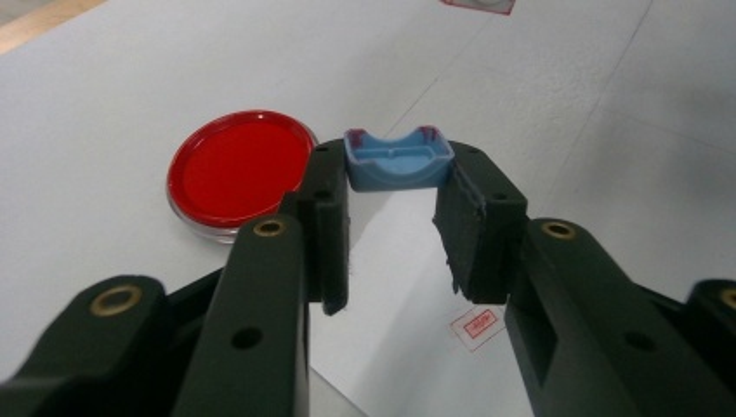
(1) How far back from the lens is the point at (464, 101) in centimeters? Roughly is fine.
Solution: 23
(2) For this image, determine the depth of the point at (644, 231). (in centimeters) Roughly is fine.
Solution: 18
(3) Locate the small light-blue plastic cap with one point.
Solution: (398, 158)
